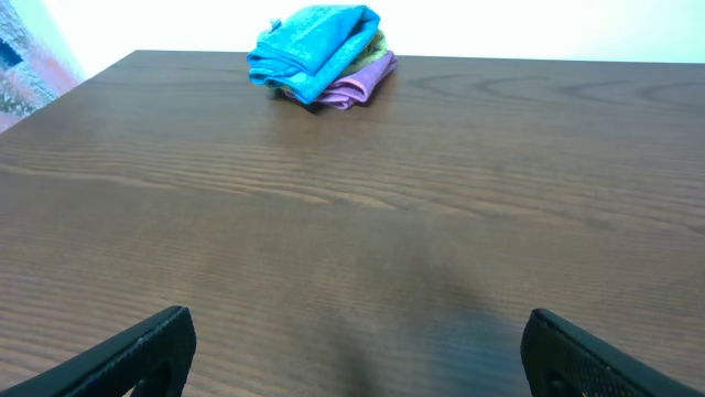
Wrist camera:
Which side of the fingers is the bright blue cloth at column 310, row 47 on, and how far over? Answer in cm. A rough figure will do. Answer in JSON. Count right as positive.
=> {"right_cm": -5}
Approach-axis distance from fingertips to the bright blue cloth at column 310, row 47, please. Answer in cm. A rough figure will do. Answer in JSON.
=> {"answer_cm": 36}
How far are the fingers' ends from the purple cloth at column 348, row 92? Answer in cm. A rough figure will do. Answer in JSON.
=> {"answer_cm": 38}
